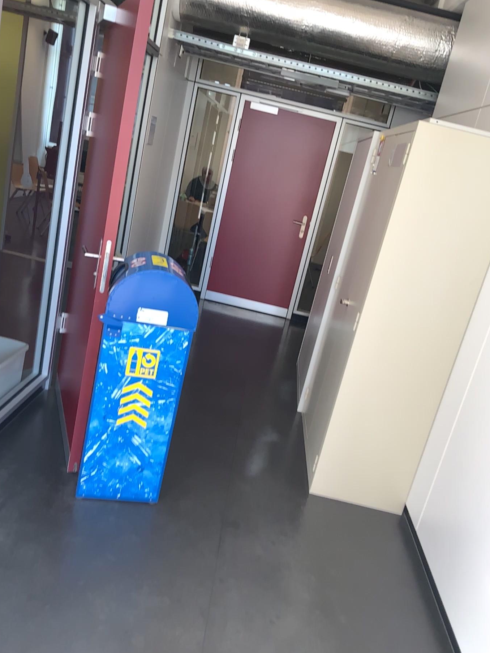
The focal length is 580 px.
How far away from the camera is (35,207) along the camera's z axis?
312 cm

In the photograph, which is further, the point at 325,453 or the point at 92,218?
the point at 325,453

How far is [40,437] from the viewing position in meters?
2.97

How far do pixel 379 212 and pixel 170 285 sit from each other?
3.72 ft

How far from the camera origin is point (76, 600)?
6.67 ft

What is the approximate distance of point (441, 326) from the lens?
2.77 m

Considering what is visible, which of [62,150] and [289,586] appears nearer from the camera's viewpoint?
[289,586]

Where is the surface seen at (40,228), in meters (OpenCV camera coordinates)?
(-1.12, -0.53, 3.18)

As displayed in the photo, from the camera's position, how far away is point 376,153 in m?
3.17

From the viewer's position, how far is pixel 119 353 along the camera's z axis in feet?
7.88

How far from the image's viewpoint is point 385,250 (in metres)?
2.68

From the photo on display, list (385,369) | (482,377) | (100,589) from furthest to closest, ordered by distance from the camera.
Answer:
(385,369)
(482,377)
(100,589)

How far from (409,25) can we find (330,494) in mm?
3506

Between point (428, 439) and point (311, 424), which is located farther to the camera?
point (311, 424)

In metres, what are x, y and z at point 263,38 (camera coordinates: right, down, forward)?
(0.14, -2.20, 4.46)

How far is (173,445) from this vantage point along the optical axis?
3214mm

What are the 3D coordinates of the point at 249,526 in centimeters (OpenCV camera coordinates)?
(2, 92, 264)

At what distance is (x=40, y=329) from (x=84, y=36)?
157 centimetres

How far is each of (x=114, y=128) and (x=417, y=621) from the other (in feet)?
7.60

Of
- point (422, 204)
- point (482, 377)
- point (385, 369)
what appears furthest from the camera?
point (385, 369)

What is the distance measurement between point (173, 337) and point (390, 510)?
154 centimetres

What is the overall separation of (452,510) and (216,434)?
1.47 meters

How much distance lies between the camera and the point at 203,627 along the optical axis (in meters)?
2.03
